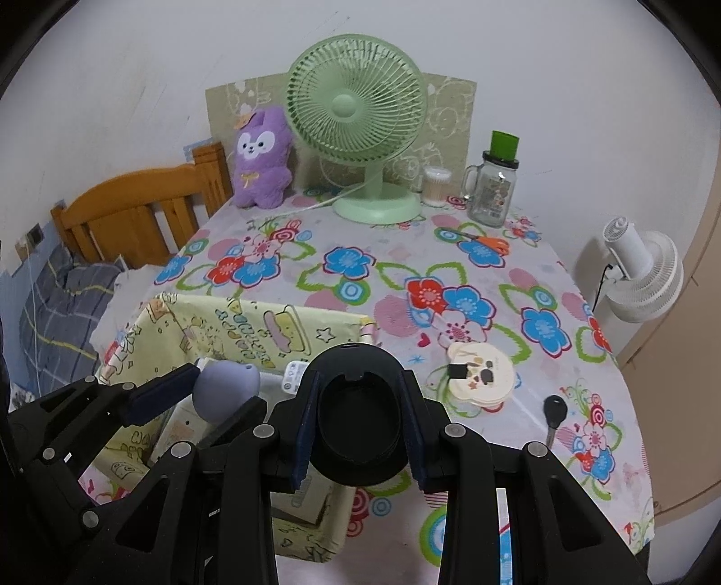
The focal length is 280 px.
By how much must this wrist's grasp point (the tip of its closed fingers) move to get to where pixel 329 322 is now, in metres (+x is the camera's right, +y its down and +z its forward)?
(-0.021, -0.027, 0.058)

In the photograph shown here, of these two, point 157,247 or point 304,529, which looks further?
point 157,247

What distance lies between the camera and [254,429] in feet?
0.252

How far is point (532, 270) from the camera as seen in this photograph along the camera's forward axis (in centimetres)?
38.4

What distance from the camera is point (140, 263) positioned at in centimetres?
73.4

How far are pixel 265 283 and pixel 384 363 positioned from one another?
27.0 cm

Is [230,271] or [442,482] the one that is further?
[230,271]

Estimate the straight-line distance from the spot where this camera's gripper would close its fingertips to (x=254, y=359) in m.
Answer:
0.136

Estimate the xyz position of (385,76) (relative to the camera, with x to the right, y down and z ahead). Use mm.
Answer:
(35, -293, 258)

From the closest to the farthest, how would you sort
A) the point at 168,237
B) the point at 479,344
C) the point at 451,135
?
the point at 479,344 < the point at 451,135 < the point at 168,237

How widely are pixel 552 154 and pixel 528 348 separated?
20.31 inches

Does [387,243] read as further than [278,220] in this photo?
No

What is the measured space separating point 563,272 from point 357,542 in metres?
0.489

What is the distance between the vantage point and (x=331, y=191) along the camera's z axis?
1.876 ft

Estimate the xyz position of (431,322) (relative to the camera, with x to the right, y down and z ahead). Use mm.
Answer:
(83, 16, 308)

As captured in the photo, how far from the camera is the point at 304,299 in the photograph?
1.088 ft

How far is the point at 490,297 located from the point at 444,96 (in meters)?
0.424

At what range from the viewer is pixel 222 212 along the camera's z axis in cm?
52.3

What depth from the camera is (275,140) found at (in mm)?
453

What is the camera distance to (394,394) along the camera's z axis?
0.114m

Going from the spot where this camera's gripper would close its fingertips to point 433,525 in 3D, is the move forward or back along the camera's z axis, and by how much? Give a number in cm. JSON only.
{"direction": "forward", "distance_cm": 3.1}

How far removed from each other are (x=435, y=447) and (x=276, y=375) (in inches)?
7.60

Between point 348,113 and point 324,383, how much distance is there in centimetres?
34.2

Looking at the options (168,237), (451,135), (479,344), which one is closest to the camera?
(479,344)

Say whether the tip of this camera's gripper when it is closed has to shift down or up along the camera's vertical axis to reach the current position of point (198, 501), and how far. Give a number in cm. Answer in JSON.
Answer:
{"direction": "down", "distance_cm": 1.8}

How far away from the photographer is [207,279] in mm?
366

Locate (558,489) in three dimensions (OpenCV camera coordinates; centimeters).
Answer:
(5.4, 5.0, 4.8)
